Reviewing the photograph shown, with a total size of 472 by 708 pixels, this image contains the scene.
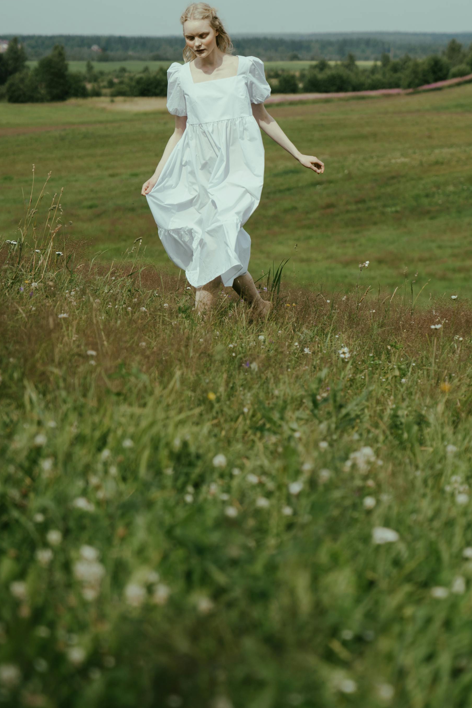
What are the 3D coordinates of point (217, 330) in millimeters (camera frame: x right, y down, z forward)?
(-114, -143, 4668)

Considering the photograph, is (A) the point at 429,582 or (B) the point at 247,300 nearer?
(A) the point at 429,582

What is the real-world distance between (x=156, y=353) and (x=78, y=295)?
1.43 m

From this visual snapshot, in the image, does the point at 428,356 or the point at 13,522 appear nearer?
the point at 13,522

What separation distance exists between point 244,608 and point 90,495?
29.6 inches

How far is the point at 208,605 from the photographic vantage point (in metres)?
1.86

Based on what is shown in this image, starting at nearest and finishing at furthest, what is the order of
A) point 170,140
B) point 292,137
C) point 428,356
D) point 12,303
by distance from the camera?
point 12,303, point 428,356, point 170,140, point 292,137

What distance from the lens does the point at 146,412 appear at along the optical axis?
9.72ft

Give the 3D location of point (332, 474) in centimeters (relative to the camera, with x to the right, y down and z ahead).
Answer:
(35, 43, 272)

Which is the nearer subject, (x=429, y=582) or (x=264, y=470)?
(x=429, y=582)

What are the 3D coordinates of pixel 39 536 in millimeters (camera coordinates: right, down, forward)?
(-600, 557, 2336)

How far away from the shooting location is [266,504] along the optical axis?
2.49m

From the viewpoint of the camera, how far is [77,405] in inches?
122

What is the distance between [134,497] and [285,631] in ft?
2.58

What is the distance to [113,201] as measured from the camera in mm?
25380

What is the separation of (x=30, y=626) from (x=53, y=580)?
22 centimetres

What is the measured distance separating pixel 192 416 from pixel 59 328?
3.28 ft

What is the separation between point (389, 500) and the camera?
8.48 ft

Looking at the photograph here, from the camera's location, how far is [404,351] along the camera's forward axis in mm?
5132

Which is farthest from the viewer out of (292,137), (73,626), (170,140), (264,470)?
(292,137)

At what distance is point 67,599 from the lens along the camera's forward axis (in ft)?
6.61

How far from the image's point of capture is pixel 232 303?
5836 millimetres

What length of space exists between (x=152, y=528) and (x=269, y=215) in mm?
21345
